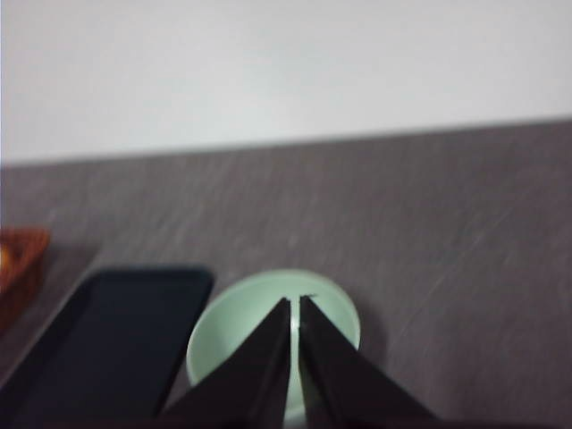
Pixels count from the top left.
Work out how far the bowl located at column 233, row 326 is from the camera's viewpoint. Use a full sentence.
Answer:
The estimated depth of the bowl located at column 233, row 326 from the camera is 371 mm.
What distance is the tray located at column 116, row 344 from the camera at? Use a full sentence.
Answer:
The tray located at column 116, row 344 sits 403 mm from the camera.
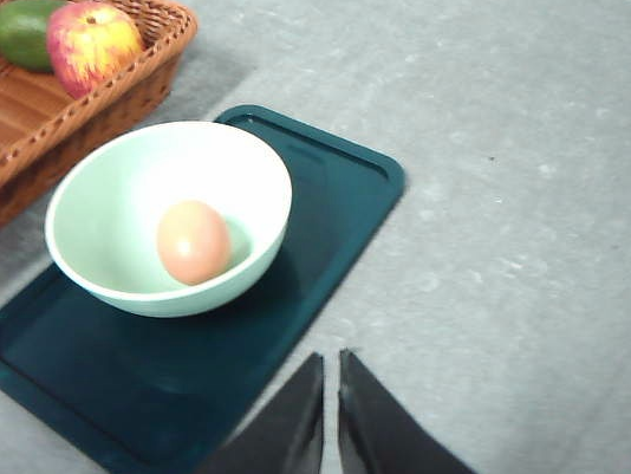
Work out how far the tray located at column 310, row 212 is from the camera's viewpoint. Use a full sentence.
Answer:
The estimated depth of the tray located at column 310, row 212 from the camera is 372 mm.
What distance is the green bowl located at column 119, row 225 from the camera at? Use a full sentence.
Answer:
The green bowl located at column 119, row 225 sits 331 mm from the camera.
